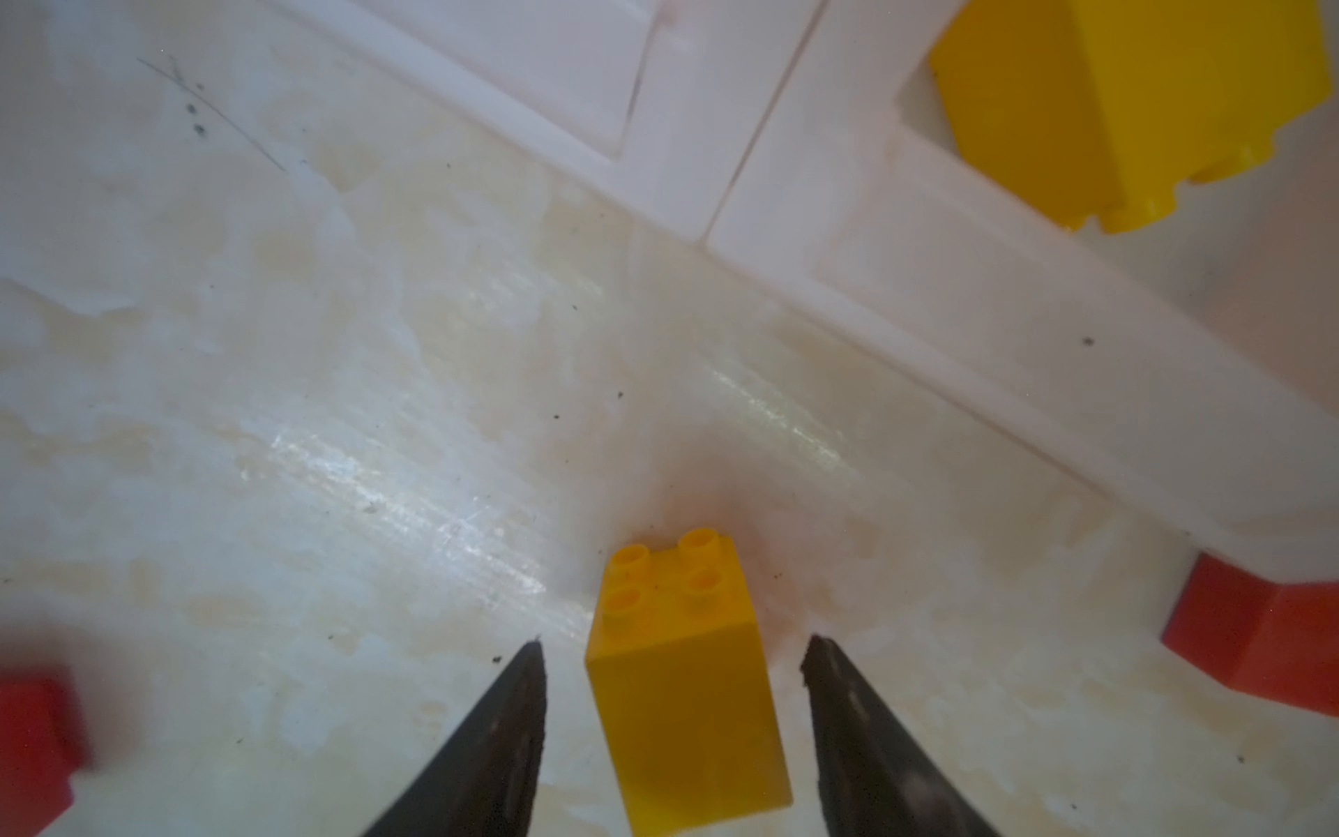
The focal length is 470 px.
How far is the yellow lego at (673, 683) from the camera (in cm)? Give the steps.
Actual span ≈ 3.1 cm
Edges: (596, 702), (764, 662)
Apparent span = √((764 − 596)² + (702 − 662)²) = 173 px
Distance from the camera = focal length × actual span / apparent span = 470 × 3.1 / 173 = 8.4 cm
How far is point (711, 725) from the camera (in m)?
0.086
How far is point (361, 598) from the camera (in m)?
0.113
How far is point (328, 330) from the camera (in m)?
0.102
